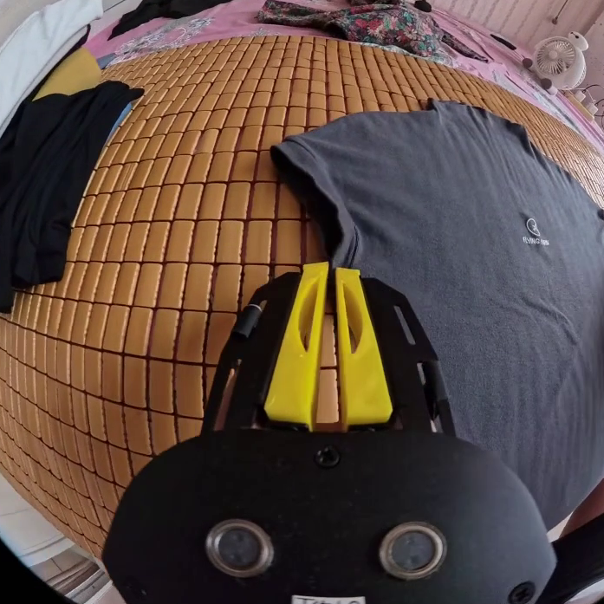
> Find the depth of the spot at (x=494, y=308).
211 mm
> Does the spot at (x=400, y=74) lie farther from the camera than the spot at (x=269, y=237)?
yes
> How far does the spot at (x=535, y=263) lie from the point of view of this shot?
226 mm
> Would you say the spot at (x=377, y=168) sits under 100 mm away from the camera?
no
> The spot at (x=429, y=212) is how far from the camera?
235 mm
> How far does the spot at (x=204, y=132) lie from the point of view of this shot?
256 mm
